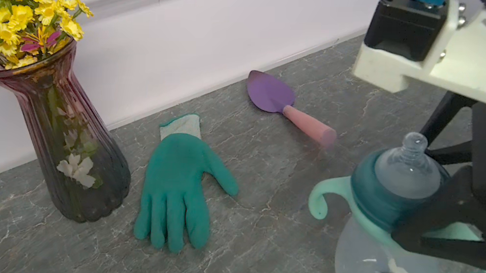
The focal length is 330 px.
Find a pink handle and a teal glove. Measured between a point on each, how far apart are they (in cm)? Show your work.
Pink handle: pixel (318, 131), depth ≈ 45.4 cm
Teal glove: pixel (184, 157), depth ≈ 46.1 cm
Offset in the image plane ≈ 18.8 cm
Depth offset = 46.1 − 45.4 = 0.7 cm
Straight-line distance = √(offset in the image plane² + depth offset²) = √(18.8² + 0.7²) = 18.8 cm
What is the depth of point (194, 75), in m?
0.616
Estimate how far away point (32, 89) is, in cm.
32.4
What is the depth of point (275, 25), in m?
0.634
